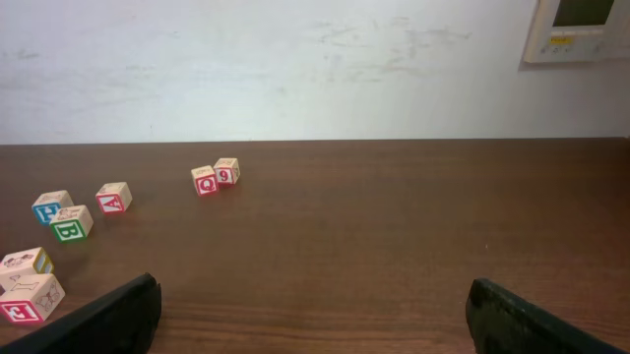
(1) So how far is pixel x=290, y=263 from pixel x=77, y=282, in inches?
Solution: 8.7in
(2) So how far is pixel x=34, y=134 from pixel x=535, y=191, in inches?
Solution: 35.7in
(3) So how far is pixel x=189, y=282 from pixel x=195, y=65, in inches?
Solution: 15.7in
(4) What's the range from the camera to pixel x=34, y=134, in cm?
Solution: 64.4cm
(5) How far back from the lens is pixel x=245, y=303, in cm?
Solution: 29.8cm
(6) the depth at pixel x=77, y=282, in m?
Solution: 0.325m
